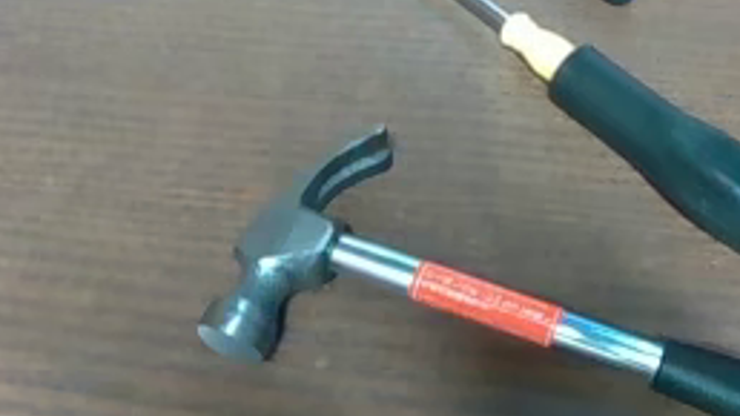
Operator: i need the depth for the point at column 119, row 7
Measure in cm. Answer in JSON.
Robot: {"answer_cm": 28.9}
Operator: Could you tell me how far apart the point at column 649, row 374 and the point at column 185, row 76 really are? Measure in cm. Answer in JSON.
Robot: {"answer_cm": 15.2}
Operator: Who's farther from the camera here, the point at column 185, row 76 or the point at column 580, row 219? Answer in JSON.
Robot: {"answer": "point at column 185, row 76"}
